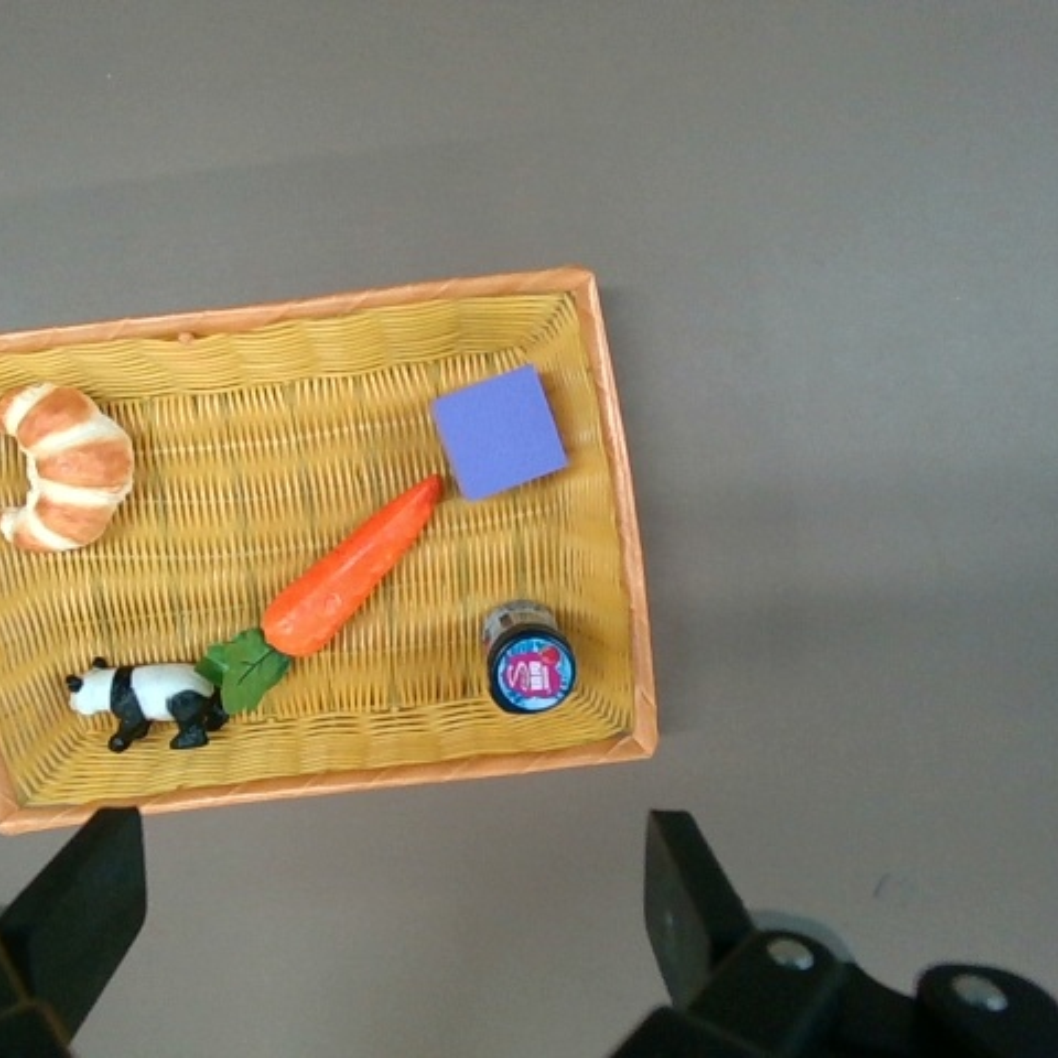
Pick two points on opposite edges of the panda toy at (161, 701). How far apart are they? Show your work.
Physical size: about 9.0 cm
Endpoints: (73, 707), (218, 698)
Size in the image = sqrt((218 - 73)^2 + (707 - 698)^2) = 145 px
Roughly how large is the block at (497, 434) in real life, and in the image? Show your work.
Physical size: about 6.1 cm
Endpoints: (448, 452), (551, 415)
Size in the image = sqrt((551 - 448)^2 + (452 - 415)^2) = 109 px
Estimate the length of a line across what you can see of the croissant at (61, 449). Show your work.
Physical size: about 9.6 cm
Endpoints: (53, 384), (73, 548)
Size in the image = sqrt((73 - 53)^2 + (548 - 384)^2) = 165 px
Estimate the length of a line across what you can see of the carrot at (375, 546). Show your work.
Physical size: about 13.8 cm
Endpoints: (275, 647), (440, 481)
Size in the image = sqrt((440 - 275)^2 + (647 - 481)^2) = 234 px
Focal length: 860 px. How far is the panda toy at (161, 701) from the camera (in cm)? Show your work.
Depth = focal length * physical size / size in the image = 860 * 9.0 / 145 = 53.4 cm
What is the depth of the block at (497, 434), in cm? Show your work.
Depth = focal length * physical size / size in the image = 860 * 6.1 / 109 = 48.1 cm
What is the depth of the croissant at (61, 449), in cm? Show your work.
Depth = focal length * physical size / size in the image = 860 * 9.6 / 165 = 50.0 cm
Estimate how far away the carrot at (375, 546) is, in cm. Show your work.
Depth = focal length * physical size / size in the image = 860 * 13.8 / 234 = 50.7 cm
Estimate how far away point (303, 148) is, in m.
0.519
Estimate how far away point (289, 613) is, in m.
0.501
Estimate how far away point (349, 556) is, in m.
0.504
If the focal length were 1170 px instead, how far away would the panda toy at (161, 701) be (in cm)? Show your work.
Depth = focal length * physical size / size in the image = 1170 * 9.0 / 145 = 72.6 cm
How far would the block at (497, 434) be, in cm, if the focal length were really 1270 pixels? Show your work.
Depth = focal length * physical size / size in the image = 1270 * 6.1 / 109 = 71.1 cm
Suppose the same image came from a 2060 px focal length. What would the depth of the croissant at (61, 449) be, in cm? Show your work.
Depth = focal length * physical size / size in the image = 2060 * 9.6 / 165 = 119.9 cm
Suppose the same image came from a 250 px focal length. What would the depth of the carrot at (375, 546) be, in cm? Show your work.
Depth = focal length * physical size / size in the image = 250 * 13.8 / 234 = 14.7 cm
